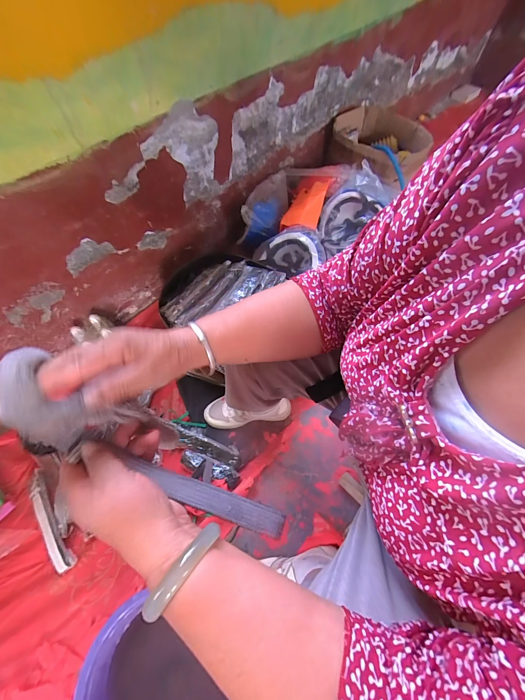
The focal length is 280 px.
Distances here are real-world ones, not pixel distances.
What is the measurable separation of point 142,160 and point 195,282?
0.340m

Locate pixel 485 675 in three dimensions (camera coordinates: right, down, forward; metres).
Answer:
(0.121, 0.177, 0.153)

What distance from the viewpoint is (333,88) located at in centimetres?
105.3

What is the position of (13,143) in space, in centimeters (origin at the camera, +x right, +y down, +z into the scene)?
(-50.0, -41.4, 56.4)

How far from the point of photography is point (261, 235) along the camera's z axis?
1066mm

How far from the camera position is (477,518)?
18.7cm

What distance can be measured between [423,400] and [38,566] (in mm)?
930

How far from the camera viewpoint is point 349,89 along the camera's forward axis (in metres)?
1.140

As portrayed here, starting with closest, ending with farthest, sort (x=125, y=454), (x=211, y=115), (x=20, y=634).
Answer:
1. (x=125, y=454)
2. (x=20, y=634)
3. (x=211, y=115)

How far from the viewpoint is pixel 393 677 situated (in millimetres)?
190

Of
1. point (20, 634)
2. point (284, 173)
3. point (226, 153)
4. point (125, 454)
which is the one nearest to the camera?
point (125, 454)

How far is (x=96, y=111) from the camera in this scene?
2.057 ft

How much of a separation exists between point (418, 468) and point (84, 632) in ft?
2.687

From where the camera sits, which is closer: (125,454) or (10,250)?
(125,454)

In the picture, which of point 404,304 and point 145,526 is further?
point 404,304

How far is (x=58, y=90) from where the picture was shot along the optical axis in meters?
0.565

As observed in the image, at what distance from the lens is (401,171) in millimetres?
1014

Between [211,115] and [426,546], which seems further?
[211,115]

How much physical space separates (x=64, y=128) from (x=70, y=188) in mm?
115

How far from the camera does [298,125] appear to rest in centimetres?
105.8

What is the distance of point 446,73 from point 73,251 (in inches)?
87.19

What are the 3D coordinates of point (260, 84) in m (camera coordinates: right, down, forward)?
(-0.006, -0.803, 0.848)

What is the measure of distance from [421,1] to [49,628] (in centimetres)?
233.8
